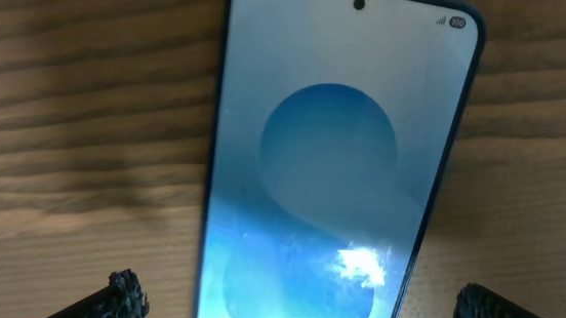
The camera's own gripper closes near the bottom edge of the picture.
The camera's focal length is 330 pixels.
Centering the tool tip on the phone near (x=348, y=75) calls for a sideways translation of 0.016 m right.
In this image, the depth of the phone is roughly 0.104 m.
